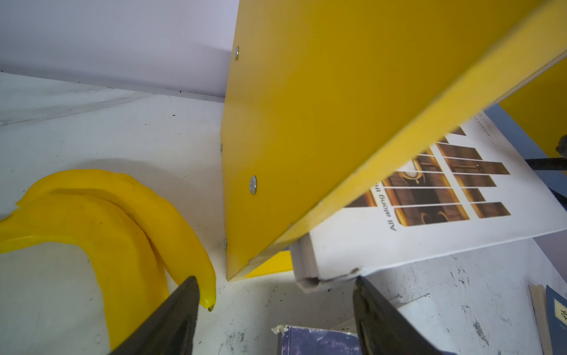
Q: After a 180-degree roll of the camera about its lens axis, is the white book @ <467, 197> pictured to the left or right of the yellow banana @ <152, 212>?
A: left
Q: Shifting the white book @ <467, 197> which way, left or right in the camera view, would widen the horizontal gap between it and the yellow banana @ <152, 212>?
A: right
